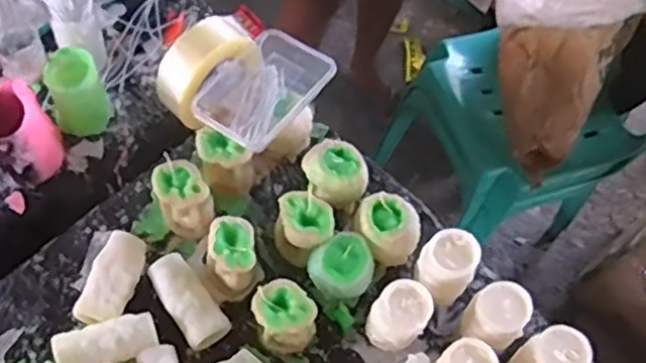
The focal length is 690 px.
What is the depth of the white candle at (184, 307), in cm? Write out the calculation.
Edges: (159, 257), (216, 342)
Real size ≈ 12.0 cm
Size in the image = √((216 − 159)² + (342 − 257)²) = 102 px
Depth = focal length × real size / size in the image = 690 × 12.0 / 102 = 81.2 cm
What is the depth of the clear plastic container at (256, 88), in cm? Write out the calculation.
Edges: (303, 43), (221, 133)
Real size ≈ 14.7 cm
Size in the image = √((303 − 221)² + (133 − 43)²) = 122 px
Depth = focal length × real size / size in the image = 690 × 14.7 / 122 = 83.1 cm
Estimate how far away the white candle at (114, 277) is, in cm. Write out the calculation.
Edges: (122, 230), (95, 323)
Real size ≈ 11.5 cm
Size in the image = √((122 − 95)² + (323 − 230)²) = 97 px
Depth = focal length × real size / size in the image = 690 × 11.5 / 97 = 81.8 cm
